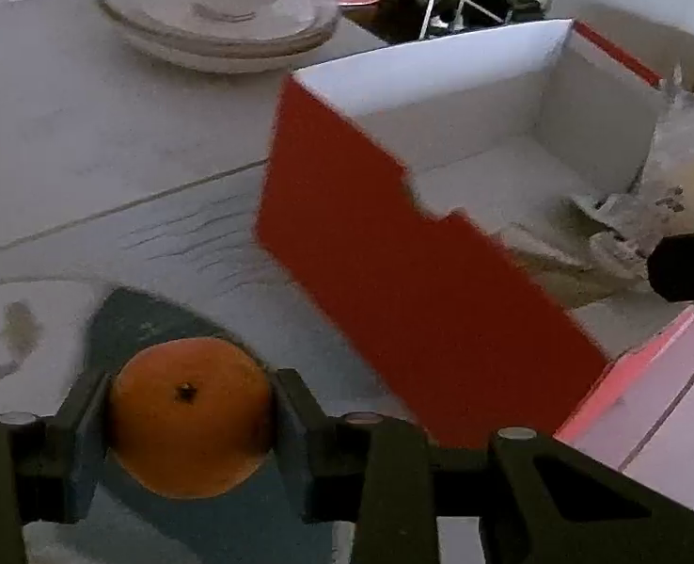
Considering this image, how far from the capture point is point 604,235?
438 millimetres

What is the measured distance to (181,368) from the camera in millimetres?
142

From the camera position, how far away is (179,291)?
362mm

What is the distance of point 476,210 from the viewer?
18.48 inches

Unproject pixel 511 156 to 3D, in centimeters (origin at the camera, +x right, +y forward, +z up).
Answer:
(12.8, 52.7, 9.2)

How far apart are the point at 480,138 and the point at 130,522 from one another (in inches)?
14.19

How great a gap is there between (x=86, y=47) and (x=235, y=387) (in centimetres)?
45.5

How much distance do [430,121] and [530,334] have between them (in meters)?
0.214

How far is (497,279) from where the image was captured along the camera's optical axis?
27.8cm

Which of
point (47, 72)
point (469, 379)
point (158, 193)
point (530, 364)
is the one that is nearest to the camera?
point (530, 364)

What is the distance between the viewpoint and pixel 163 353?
0.476ft

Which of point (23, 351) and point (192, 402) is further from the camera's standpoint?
point (23, 351)

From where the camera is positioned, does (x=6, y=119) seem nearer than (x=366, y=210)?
No

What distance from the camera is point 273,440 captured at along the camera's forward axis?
5.81 inches

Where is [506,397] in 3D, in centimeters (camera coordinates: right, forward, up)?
(6.9, 29.2, -4.9)

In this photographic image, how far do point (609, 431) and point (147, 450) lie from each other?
0.991 feet

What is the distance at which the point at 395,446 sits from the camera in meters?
0.106

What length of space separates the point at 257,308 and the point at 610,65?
31.7 cm

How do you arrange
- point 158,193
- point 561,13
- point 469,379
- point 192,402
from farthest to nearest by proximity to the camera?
point 561,13 → point 158,193 → point 469,379 → point 192,402

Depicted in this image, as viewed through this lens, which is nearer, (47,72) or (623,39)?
(47,72)

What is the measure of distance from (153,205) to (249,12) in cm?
20.6

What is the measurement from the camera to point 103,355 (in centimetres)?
32.2

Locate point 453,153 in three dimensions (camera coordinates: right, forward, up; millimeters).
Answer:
(78, 495, 89)
